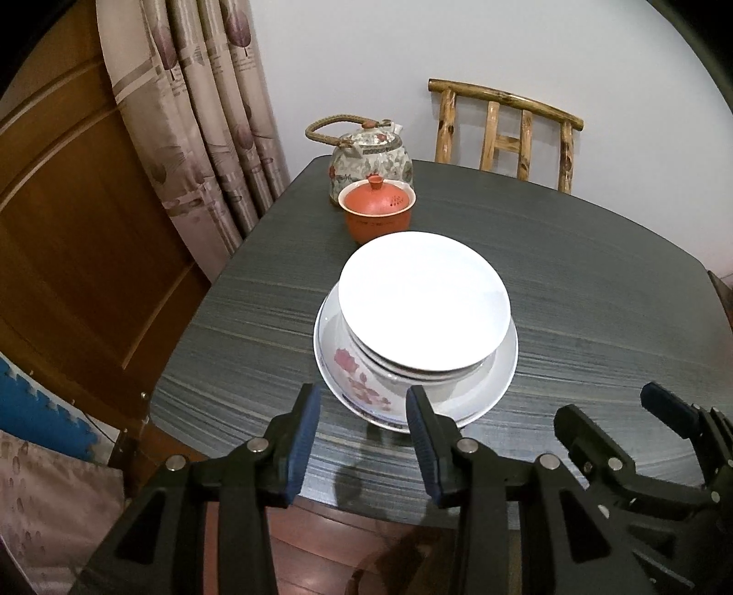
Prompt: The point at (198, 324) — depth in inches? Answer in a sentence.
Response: That's 11.8 inches.

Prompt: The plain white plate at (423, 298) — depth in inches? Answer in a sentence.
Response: That's 6.9 inches.

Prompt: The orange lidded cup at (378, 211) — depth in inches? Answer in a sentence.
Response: That's 11.4 inches.

